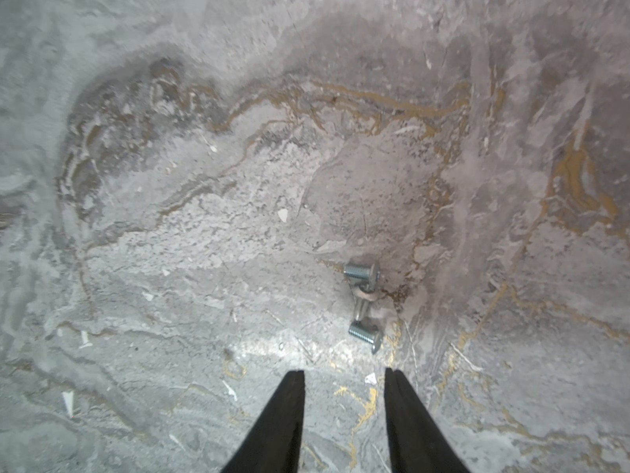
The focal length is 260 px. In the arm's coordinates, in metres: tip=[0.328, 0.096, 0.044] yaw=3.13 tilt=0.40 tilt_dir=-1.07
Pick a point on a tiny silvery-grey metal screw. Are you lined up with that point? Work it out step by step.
Tiny silvery-grey metal screw: pixel (371, 334)
Spot straight below the gripper: (362, 336)
Gap right in the image ≈ 0.004 m
Gap up in the image ≈ 0.002 m
Image right, in the arm's axes = (cos(yaw), sin(yaw)) = (cos(3.13), sin(3.13)) = (-1.000, 0.012)
Image up, in the arm's axes = (-sin(yaw), cos(yaw)) = (-0.012, -1.000)
Move = gap right · image right + gap up · image up = 0.004 · (-1.000, 0.012) + 0.002 · (-0.012, -1.000) = (-0.004, -0.002) m
Target = tip + move = (0.328, 0.096) + (-0.004, -0.002) = (0.324, 0.094) m
Length of the move = √((-0.004)² + (-0.002)²) = 0.004 m
Lined up (within 0.02 m)? 0.004 < 0.02, so yes
